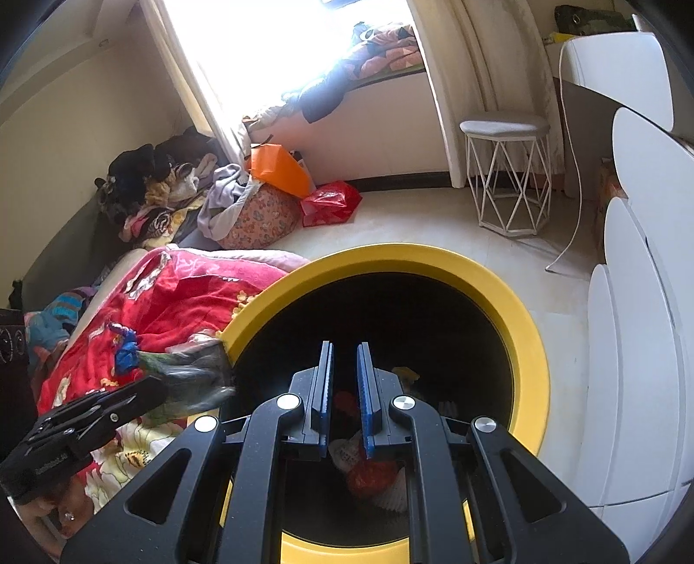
- how far away is the spot at <194, 90> from the camera in this shot
Give it in m. No need to be exact. Number only.
= 1.25
- Please tell me the depth of the spot at <264, 420> as seen from the camera. Give it in m. No need to be exact. Number only.
= 0.07
- Looking at this photo, is the spot at <256, 362> farther from the camera than the spot at <489, 227>? Return a boolean.
= False
- Quick one: depth of the spot at <140, 421>? Give it in m. No need to be exact. Number only.
= 0.21
- please estimate depth for the spot at <266, 64>
Give it in m. No need to be exact. Number only.
= 1.42
